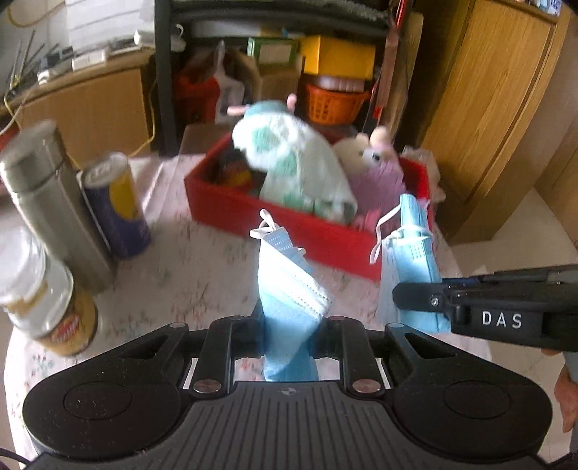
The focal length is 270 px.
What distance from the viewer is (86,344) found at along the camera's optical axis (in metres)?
0.190

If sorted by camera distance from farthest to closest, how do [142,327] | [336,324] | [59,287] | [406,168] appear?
[406,168]
[142,327]
[59,287]
[336,324]

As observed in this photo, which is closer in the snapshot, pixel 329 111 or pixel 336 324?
pixel 336 324

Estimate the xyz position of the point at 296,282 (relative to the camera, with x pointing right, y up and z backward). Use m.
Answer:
(0.004, -0.017, -0.121)

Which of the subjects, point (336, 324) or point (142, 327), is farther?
point (142, 327)

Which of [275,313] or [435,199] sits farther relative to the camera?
[435,199]

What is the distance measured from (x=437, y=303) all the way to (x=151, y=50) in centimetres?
73.8

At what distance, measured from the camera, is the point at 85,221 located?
0.649 feet

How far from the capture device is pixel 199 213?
12.22 inches

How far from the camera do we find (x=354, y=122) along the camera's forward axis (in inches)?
32.22

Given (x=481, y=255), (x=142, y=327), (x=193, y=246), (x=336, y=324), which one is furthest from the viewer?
(x=481, y=255)

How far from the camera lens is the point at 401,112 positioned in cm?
67.5

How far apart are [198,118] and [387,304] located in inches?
27.94

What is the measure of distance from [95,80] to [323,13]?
0.548 meters

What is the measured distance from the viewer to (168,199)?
1.131ft

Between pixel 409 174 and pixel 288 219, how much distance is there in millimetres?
221

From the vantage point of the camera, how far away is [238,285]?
28.2cm

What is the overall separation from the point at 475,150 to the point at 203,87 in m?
0.738

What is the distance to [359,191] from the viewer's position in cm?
31.8

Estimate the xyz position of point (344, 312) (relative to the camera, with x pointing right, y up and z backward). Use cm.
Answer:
(5.9, -7.2, -27.6)

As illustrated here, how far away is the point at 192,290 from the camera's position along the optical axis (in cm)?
27.0

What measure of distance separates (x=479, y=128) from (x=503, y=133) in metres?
0.085

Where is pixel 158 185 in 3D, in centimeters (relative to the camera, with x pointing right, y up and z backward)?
(-19.1, 8.7, -35.9)
